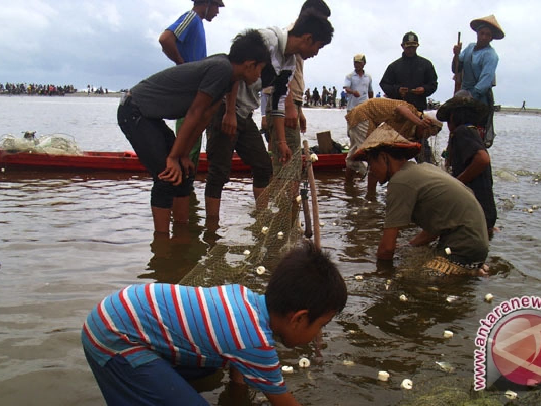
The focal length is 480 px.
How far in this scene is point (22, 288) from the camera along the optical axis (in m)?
3.70

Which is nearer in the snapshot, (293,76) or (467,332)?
(467,332)

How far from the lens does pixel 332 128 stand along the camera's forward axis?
86.1ft

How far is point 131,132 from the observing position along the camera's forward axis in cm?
422

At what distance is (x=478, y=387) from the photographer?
2.25 m

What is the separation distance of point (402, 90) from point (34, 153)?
7.22 meters

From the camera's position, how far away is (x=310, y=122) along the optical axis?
32161mm

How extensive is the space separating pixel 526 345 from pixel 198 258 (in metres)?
3.06

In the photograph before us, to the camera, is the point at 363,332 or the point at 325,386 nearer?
the point at 325,386

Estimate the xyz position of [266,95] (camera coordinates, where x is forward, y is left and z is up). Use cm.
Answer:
(665, 6, 150)

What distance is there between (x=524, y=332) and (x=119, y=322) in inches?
67.9

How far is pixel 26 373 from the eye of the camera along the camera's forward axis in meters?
2.62

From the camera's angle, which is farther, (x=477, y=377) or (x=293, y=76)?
(x=293, y=76)

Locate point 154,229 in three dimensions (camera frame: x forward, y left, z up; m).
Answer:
(4.94, 1.20, -0.27)

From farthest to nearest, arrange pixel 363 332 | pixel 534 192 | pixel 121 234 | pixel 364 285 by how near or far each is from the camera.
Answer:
1. pixel 534 192
2. pixel 121 234
3. pixel 364 285
4. pixel 363 332

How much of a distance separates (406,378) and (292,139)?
3902mm

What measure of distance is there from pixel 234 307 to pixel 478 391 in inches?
51.1

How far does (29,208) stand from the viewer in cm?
639

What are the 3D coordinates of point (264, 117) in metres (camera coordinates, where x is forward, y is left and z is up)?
(7.16, 0.08, 1.28)

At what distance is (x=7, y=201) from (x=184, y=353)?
5.76 m

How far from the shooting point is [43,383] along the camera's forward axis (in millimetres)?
2545

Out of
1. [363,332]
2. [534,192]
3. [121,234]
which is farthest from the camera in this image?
[534,192]

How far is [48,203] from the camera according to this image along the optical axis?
675 cm
